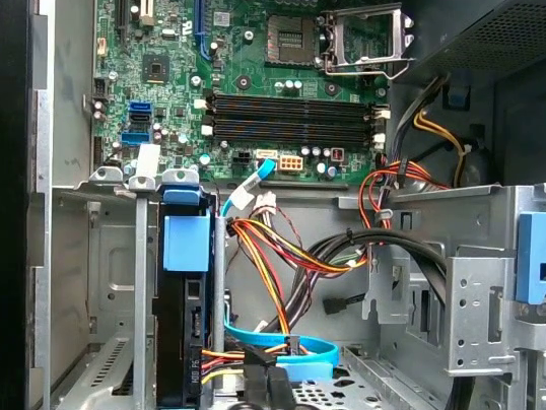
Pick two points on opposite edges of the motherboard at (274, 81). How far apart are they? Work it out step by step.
True size ≈ 24.2 cm
Edge pixels: (94, 80), (386, 82)
Size in pixels = √((386 - 94)² + (82 - 80)²) = 292 px
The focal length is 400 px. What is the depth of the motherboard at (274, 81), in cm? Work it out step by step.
Distance from the camera = focal length · true size / size in pixels = 400 · 24.2 / 292 = 33.2 cm
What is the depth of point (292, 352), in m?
0.224
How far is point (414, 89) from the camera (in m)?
0.357
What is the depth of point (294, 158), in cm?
32.8
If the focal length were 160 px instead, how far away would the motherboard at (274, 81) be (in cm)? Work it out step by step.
Distance from the camera = focal length · true size / size in pixels = 160 · 24.2 / 292 = 13.3 cm
